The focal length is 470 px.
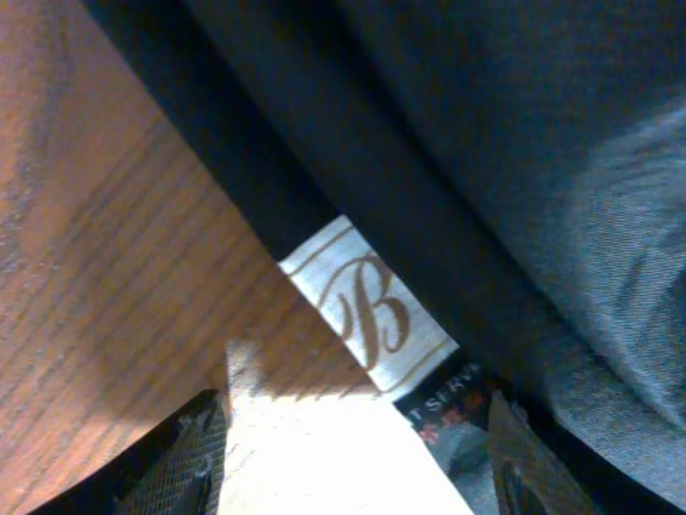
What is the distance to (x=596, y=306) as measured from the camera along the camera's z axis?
0.08 m

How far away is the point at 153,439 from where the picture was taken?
71mm

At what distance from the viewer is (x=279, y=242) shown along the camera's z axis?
0.288 feet

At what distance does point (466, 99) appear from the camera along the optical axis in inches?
3.10

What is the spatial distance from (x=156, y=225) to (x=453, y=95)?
0.192 ft

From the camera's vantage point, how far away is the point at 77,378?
0.312 feet

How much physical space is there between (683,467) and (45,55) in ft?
0.46

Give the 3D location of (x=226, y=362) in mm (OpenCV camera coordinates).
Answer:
(-24, 21, 94)

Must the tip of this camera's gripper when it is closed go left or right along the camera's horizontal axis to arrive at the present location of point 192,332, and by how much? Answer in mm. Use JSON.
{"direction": "left", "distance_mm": 32}

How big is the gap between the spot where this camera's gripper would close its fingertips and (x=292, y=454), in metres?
0.02

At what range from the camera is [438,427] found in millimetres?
97

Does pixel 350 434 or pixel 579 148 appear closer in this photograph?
pixel 579 148

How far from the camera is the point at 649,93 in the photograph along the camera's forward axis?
0.236 feet

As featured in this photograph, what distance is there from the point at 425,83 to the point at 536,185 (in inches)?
1.03

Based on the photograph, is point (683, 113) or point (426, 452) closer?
point (683, 113)

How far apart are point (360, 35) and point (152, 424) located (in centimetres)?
8.7

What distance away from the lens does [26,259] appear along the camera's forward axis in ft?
0.29

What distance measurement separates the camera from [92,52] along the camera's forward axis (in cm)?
7.9

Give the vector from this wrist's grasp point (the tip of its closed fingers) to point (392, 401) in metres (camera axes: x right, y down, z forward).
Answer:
(0.008, -0.005, 0.001)

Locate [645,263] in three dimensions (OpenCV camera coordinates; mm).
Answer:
(54, 1, 81)

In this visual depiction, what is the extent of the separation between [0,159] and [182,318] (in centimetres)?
4.2

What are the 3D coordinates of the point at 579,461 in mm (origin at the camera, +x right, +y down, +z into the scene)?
(33, 28, 63)

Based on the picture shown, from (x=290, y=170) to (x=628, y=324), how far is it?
66 mm
